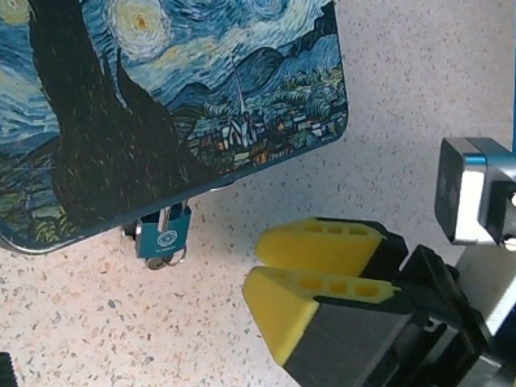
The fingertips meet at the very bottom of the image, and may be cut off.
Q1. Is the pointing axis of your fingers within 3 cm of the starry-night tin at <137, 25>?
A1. no

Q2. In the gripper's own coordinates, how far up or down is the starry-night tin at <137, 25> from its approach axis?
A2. Move the gripper 4.7 cm up.

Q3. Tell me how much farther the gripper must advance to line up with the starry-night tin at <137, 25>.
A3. Looks like 10.1 cm.

